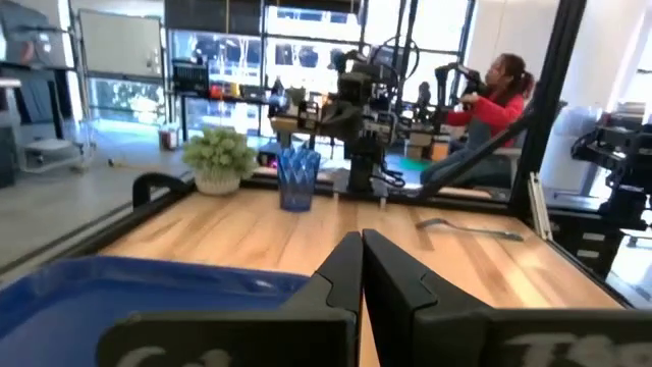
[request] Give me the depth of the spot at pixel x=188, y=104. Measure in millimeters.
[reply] About 4159 millimeters.
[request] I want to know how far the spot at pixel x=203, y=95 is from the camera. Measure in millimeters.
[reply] Its depth is about 4022 millimeters.
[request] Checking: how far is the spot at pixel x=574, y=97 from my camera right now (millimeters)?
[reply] Somewhere near 3384 millimeters.
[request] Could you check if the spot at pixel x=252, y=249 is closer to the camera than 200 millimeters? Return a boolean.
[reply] false
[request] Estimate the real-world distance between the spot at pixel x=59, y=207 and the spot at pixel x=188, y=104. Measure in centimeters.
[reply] Estimated: 205 centimeters.
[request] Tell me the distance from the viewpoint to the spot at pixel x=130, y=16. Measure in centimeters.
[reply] That's 411 centimeters.
